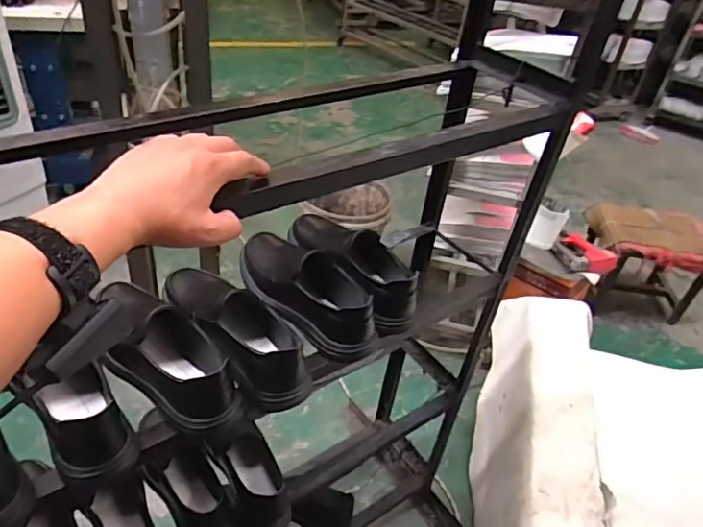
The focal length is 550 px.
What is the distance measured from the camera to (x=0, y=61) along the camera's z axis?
1640 mm

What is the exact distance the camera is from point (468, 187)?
1.44m

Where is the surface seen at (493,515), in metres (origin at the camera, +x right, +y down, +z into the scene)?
(0.294, 0.528, 1.151)

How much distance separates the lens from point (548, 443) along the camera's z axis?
108.6cm

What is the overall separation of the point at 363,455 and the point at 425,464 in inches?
16.06

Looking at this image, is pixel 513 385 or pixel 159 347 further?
pixel 513 385

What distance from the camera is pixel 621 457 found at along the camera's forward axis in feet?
4.91

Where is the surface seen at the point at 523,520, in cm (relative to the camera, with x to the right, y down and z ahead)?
(31.2, 46.9, 100.6)

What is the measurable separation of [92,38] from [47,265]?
2.928 feet

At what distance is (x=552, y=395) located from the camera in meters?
1.21

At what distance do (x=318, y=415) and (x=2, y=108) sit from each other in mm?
1363

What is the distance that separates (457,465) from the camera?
4.786 feet

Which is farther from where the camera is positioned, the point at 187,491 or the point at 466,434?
the point at 466,434

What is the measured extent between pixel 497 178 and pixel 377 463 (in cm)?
76.9

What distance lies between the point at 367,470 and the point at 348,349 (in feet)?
2.46

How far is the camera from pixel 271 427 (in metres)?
1.51

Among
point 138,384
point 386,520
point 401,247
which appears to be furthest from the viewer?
point 386,520

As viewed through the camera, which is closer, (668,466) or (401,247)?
(401,247)

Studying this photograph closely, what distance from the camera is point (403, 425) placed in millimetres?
1044

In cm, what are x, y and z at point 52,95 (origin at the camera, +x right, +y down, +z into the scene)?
(-106.2, -59.4, 192.1)

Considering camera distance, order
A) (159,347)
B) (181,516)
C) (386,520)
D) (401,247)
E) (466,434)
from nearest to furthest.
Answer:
(159,347) → (181,516) → (401,247) → (386,520) → (466,434)

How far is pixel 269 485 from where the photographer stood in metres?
0.87

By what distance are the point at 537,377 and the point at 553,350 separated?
0.353ft
